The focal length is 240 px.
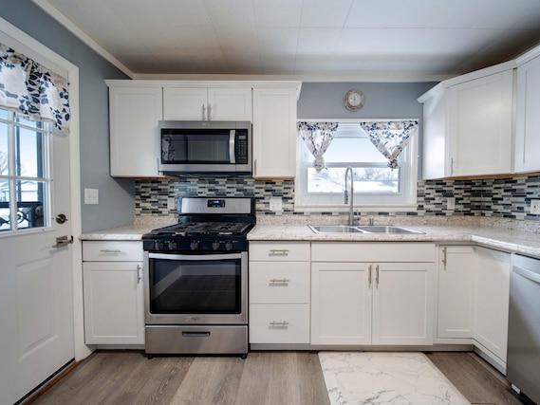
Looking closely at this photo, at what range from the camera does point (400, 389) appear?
55.7 inches

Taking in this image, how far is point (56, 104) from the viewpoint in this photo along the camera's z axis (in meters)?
1.58

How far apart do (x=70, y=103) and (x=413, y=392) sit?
287 cm

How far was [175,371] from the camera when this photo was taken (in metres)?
1.65

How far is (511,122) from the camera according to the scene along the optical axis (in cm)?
167

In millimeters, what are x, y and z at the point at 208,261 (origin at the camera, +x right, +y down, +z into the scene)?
(-428, 413, 1725)

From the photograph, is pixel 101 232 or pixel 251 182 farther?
pixel 251 182

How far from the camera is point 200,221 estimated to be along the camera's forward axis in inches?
89.2

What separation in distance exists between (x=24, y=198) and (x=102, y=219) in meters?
0.57

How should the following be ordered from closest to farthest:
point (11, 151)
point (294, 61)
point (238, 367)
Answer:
point (11, 151)
point (238, 367)
point (294, 61)

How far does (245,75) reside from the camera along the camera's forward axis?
7.69ft

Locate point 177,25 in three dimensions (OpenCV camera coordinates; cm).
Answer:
(-62, -122, 169)

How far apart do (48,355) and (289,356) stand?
1.53m

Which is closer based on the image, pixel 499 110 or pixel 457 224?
pixel 499 110

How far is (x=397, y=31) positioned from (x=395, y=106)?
2.44 ft

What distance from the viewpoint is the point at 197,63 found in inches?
85.1

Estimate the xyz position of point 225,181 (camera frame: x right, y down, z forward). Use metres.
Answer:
(-0.42, -0.20, 2.32)

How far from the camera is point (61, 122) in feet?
5.29

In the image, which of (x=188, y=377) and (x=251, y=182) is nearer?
(x=188, y=377)

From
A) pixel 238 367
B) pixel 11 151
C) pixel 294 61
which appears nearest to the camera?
pixel 11 151

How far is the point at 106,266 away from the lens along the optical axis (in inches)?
70.0

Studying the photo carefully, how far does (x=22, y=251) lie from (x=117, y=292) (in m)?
0.60

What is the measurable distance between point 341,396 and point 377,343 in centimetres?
51
